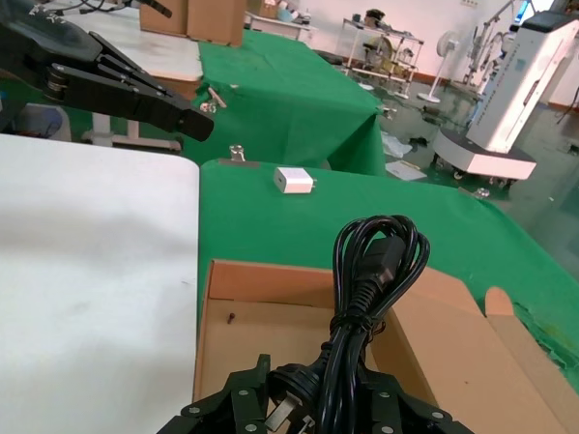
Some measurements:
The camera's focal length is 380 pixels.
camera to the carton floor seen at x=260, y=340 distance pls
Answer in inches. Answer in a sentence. Seen from the camera, the carton floor seen at x=260, y=340 lies at a depth of 14.6 inches.
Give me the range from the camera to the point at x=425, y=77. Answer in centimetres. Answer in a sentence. The point at x=425, y=77 lies at roughly 591.2 centimetres from the camera.
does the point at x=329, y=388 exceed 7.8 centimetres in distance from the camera Yep
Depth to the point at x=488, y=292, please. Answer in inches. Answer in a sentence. The point at x=488, y=292 has a depth from the camera of 19.4 inches.
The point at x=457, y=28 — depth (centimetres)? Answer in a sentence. The point at x=457, y=28 sits 562.1 centimetres from the camera.
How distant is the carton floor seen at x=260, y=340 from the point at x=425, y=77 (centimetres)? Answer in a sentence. The estimated distance from the carton floor seen at x=260, y=340 to the point at x=425, y=77 is 636.8 centimetres.
